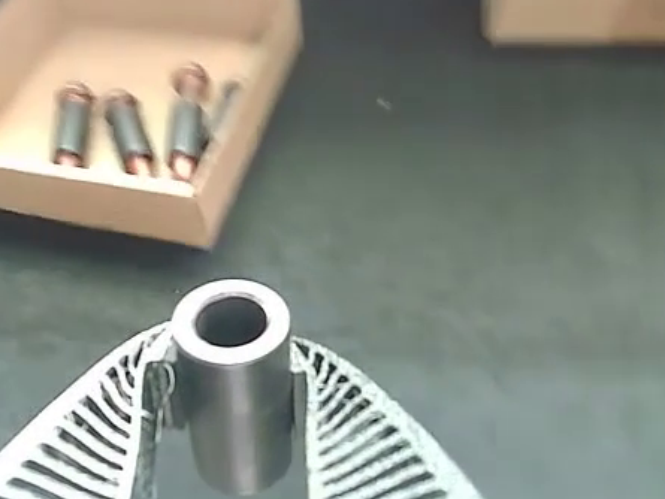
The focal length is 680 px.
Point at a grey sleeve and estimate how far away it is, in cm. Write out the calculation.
Location: (232, 425)
Opposite edges: (174, 387), (293, 387)
Apparent size = 293 - 174 = 119 px
Physical size ≈ 2.1 cm
Distance = focal length × physical size / apparent size = 680 × 2.1 / 119 = 12.0 cm
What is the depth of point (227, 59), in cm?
38.8
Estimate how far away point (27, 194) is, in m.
0.31
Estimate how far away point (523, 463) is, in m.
0.25
